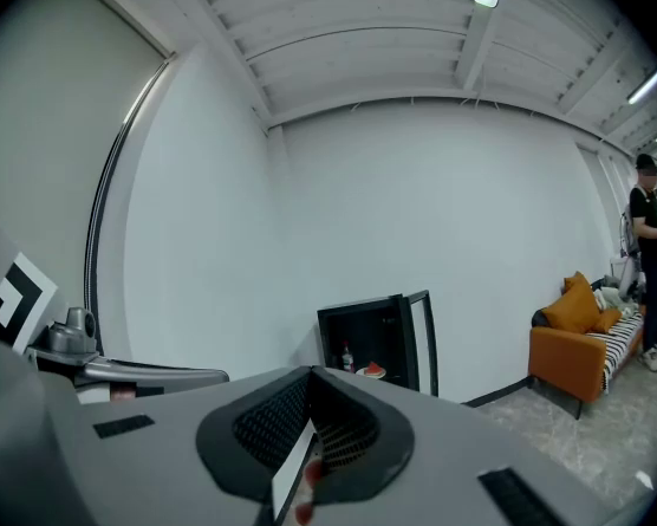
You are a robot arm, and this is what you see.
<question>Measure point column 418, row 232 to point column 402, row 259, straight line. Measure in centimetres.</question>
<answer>22.4 centimeters</answer>
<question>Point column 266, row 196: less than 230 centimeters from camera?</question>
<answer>yes</answer>
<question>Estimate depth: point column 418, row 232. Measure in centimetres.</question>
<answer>115.4 centimeters</answer>
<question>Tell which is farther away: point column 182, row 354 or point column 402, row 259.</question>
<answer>point column 402, row 259</answer>
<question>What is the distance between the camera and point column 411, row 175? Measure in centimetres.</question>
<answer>122.2 centimeters</answer>
